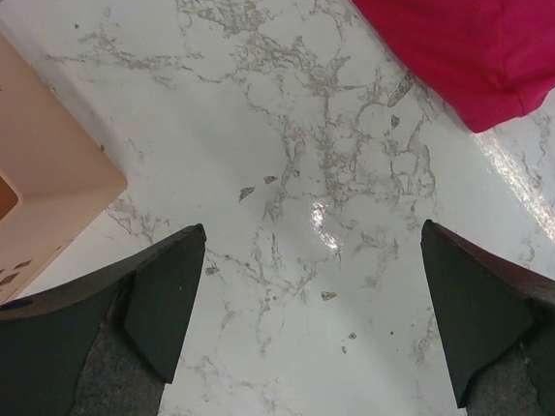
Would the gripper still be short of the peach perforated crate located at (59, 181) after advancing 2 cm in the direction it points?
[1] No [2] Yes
2
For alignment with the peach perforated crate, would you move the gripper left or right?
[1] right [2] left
2
